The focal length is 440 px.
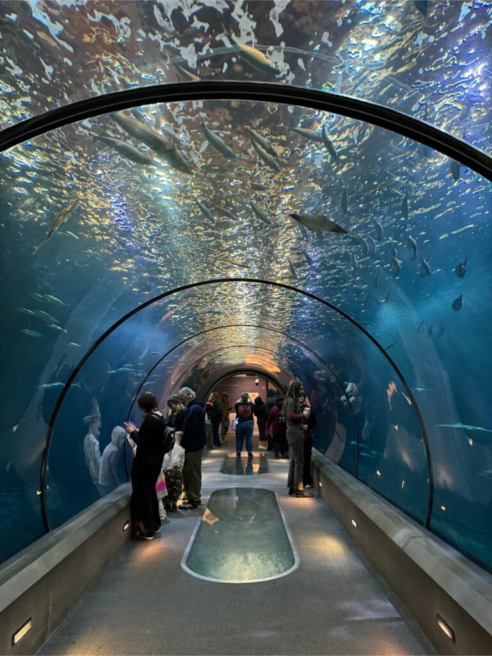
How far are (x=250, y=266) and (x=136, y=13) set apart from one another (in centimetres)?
424

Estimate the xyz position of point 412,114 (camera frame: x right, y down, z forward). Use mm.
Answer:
(1256, -1608, 3295)

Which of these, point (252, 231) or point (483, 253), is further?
point (252, 231)

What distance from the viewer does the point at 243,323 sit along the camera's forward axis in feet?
36.6

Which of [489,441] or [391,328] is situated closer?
[489,441]

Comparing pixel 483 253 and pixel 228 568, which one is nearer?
pixel 483 253

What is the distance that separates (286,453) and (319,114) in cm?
1257

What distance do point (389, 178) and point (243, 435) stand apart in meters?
9.93

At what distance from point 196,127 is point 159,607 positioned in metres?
4.15

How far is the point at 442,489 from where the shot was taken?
15.4 feet

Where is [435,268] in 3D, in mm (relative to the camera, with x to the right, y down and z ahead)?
(2102, -663, 4844)

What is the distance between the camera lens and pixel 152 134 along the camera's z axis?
3.42m

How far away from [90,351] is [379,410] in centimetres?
458

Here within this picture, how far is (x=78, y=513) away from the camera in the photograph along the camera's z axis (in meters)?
5.37

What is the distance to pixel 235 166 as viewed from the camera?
396 cm

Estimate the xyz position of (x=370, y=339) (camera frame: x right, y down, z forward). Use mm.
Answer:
(1868, 178, 6562)

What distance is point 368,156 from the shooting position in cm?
378

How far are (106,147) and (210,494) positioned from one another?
23.1 ft

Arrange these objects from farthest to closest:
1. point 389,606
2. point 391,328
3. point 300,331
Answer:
point 300,331 → point 391,328 → point 389,606

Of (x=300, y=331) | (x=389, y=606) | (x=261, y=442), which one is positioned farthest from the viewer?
(x=261, y=442)

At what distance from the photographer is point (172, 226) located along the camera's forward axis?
5109 mm

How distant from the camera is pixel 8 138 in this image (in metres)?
2.33

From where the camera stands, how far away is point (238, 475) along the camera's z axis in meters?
10.9
